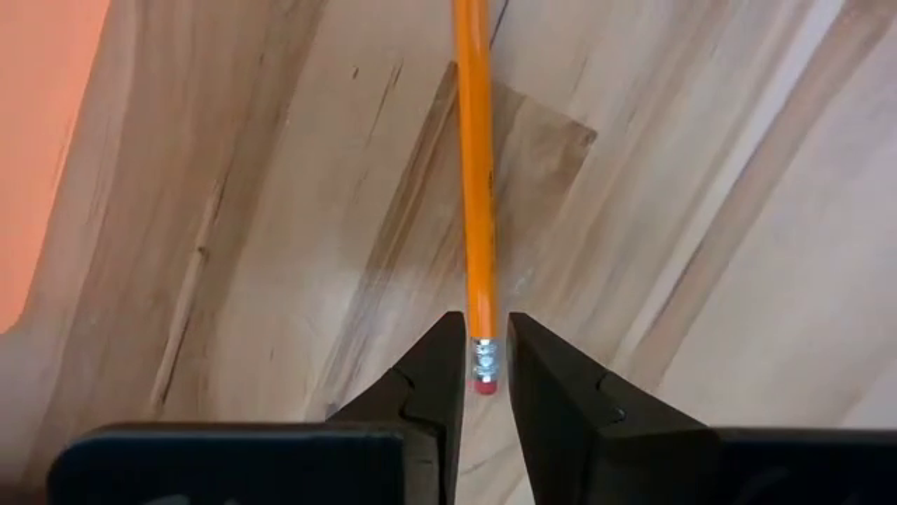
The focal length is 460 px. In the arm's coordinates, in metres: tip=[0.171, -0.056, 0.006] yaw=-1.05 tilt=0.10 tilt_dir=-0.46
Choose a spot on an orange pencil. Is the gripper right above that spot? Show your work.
Orange pencil: at (478, 118)
Spot straight below the gripper: (483, 308)
Error right in the image ~ -0.001 m
Error up in the image ~ 0.050 m
Image right, in the arm's axes = (cos(yaw), sin(yaw)) = (cos(-1.05), sin(-1.05)) = (0.498, -0.867)
Image up, in the arm's axes = (-sin(yaw), cos(yaw)) = (0.867, 0.498)
Move = error right * image right + error up * image up = -0.001 * (0.498, -0.867) + 0.050 * (0.867, 0.498) = (0.043, 0.026) m
Target = tip + move = (0.171, -0.056) + (0.043, 0.026) = (0.214, -0.030) m
Length of the move = sqrt(0.043**2 + 0.026**2) = 0.050 m
Lined up (within 0.02 m)? 0.050 >= 0.02, so no
